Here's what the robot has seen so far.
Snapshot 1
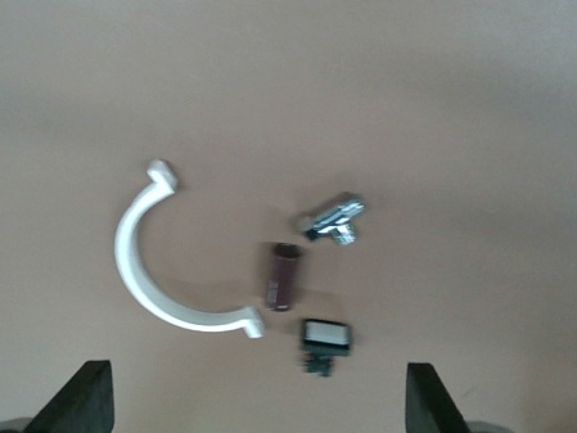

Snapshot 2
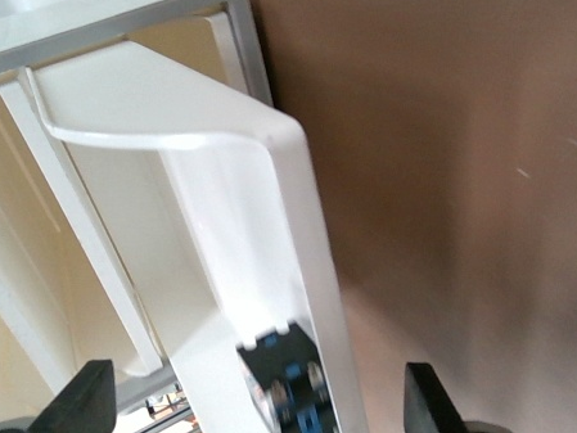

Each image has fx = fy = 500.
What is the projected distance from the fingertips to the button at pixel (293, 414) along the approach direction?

3.3 centimeters

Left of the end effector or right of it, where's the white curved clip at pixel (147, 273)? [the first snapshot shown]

Left

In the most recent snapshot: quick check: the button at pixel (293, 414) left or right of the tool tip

Right

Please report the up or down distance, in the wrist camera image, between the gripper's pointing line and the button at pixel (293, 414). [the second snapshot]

2.6 centimeters down

